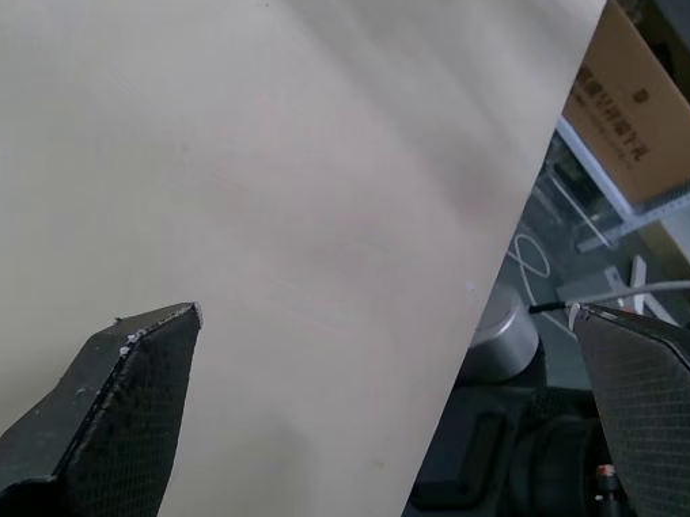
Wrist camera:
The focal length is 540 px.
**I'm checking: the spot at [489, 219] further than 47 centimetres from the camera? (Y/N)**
N

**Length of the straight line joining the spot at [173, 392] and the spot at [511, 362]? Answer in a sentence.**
In the real scene, the spot at [173, 392] and the spot at [511, 362] are separated by 32.4 centimetres, point to point.

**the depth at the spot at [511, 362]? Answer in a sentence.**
Looking through the camera, the spot at [511, 362] is about 36.9 centimetres away.

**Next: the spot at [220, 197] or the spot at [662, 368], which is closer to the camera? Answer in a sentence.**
Depth-wise, of the spot at [220, 197] and the spot at [662, 368], the nearer is the spot at [662, 368].

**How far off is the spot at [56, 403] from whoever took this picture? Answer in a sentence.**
The distance from the camera to the spot at [56, 403] is 6.2 centimetres.

